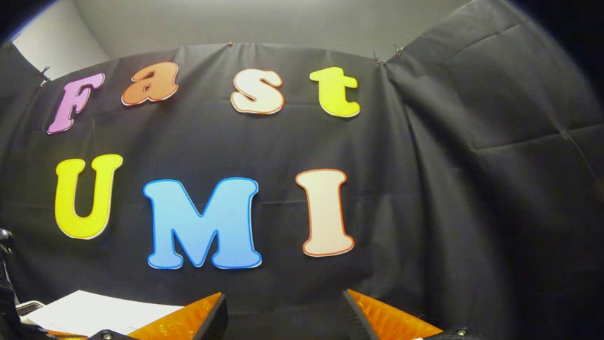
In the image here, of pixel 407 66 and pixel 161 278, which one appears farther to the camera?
pixel 407 66

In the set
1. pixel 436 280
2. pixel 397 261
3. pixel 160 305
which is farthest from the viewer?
pixel 397 261

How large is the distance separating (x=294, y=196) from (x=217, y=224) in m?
0.25

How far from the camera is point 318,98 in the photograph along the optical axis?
2.756 feet

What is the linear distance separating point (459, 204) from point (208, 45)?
1172 millimetres

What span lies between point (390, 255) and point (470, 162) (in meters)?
0.45

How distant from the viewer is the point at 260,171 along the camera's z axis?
2.275 ft

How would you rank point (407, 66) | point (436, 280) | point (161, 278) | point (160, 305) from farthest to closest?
point (407, 66) → point (436, 280) → point (161, 278) → point (160, 305)

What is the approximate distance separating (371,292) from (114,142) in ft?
3.41

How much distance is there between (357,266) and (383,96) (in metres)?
0.78

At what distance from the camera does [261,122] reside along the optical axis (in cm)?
74.5

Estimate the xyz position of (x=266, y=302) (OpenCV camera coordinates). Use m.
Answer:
(-0.099, 0.448, 0.565)

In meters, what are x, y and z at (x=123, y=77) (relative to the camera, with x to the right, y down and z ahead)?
(-0.678, -0.459, 0.617)

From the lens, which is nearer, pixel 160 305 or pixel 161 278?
pixel 160 305

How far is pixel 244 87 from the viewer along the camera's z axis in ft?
2.52

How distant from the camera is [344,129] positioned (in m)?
0.83

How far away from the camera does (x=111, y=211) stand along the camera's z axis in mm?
498

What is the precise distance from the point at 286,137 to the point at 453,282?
77.3 cm

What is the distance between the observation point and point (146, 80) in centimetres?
64.1

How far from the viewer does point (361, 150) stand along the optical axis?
2.677ft

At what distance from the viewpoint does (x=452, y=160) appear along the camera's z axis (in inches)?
25.20

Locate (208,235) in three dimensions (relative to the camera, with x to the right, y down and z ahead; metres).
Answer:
(-0.269, 0.210, 0.587)
